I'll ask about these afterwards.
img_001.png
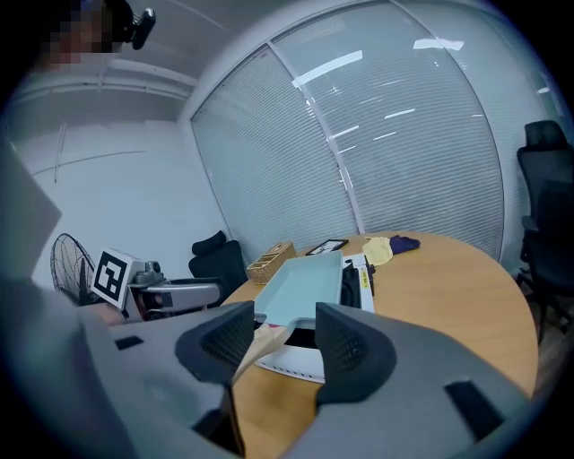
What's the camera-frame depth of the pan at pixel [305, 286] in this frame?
Roughly 30.1 cm.
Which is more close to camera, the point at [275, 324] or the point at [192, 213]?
The point at [275, 324], I think.
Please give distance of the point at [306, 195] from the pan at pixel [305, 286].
My estimate is 64.6 cm.
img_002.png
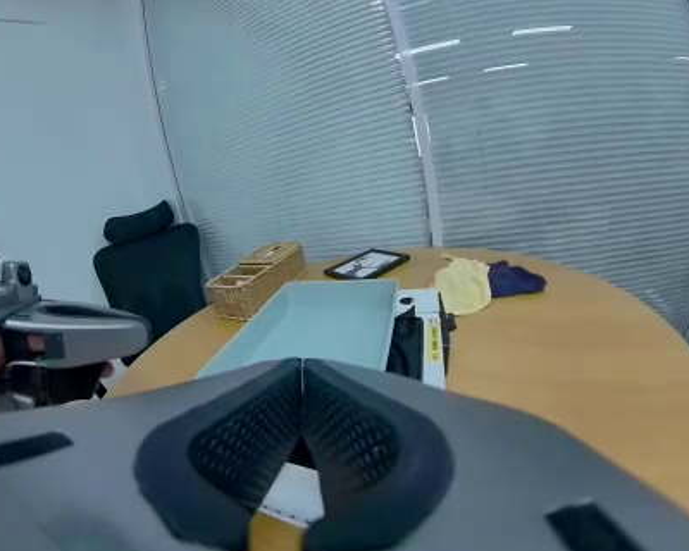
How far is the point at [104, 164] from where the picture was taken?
I'd say 76.3 cm.
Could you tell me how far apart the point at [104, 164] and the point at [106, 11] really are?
approx 88.9 cm
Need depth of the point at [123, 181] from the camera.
Depth: 85.2 cm.
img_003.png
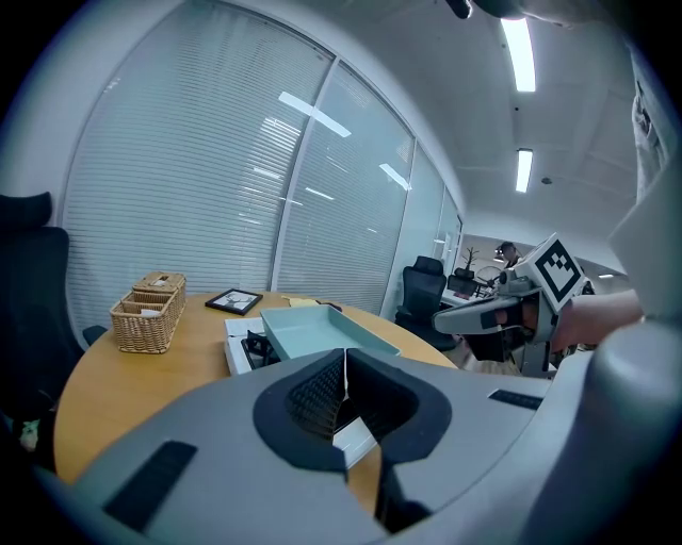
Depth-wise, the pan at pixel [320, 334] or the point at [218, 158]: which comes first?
Pretty sure it's the pan at pixel [320, 334].
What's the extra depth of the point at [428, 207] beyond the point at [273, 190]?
106.6 cm behind.
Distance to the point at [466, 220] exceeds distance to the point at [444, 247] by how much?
58.9 cm behind.
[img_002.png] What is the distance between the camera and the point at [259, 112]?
Depth: 76.6 cm.
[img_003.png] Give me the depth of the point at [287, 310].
It's 29.3 cm away.
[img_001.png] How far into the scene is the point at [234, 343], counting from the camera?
Close to 7.2 cm.
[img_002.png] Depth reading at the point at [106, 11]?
About 54.5 cm.
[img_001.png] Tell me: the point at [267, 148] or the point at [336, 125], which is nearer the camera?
I'd say the point at [336, 125].
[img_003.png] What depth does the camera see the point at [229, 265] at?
Close to 64.6 cm.
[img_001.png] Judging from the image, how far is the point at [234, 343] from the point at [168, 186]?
141.4 cm or so.
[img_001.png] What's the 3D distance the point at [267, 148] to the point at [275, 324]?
Approximately 95.9 cm.
